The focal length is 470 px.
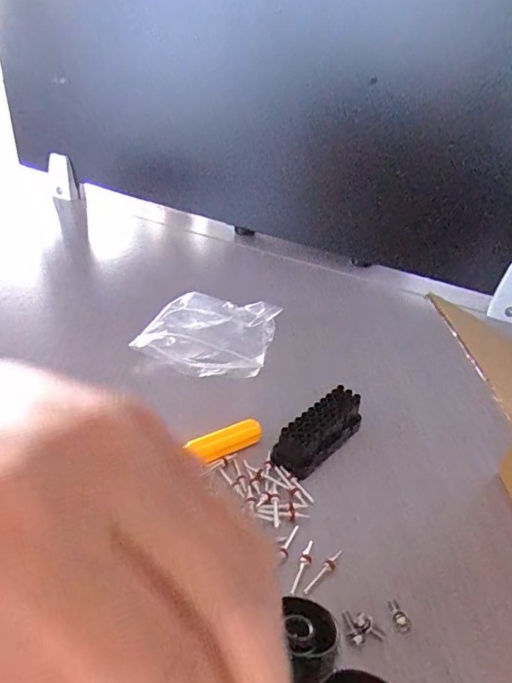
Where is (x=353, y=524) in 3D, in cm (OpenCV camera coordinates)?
(5.6, 10.6, 26.8)

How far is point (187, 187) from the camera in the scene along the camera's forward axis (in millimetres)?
973

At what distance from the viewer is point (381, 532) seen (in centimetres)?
26.5

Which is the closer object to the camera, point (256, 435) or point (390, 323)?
point (256, 435)

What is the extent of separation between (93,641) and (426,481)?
26.2cm

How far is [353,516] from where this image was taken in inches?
10.74

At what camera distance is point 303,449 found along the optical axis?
0.293 meters

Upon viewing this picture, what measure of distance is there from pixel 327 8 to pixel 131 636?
2.043 feet

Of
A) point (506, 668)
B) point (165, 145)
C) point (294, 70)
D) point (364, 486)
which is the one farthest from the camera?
point (165, 145)

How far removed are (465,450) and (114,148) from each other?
70.9 centimetres

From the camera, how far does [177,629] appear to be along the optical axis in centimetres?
8.5

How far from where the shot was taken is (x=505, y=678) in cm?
20.6

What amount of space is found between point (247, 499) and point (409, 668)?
0.113 metres

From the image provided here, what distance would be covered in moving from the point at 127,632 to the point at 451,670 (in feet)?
0.636

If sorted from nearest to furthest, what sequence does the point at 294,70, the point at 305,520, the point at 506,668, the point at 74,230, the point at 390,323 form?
the point at 506,668, the point at 305,520, the point at 390,323, the point at 294,70, the point at 74,230

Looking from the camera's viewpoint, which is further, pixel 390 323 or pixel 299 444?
pixel 390 323

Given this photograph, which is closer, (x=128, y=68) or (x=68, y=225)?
(x=128, y=68)

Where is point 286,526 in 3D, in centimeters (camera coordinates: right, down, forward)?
(1.7, 10.4, 26.1)

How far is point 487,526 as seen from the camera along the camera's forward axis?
0.272m

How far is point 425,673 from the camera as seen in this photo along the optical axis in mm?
205

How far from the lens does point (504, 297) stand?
473 millimetres

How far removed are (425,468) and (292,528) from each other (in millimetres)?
105

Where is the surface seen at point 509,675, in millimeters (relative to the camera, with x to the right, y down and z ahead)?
(115, 151, 207)
